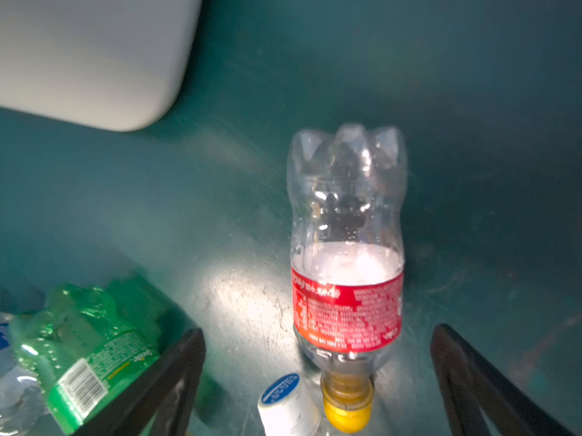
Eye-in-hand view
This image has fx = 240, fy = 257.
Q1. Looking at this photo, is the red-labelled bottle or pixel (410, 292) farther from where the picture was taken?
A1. pixel (410, 292)

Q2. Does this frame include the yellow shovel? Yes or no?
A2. no

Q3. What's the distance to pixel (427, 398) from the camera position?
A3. 15.4 cm

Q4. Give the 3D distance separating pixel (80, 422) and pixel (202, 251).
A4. 11.7 cm

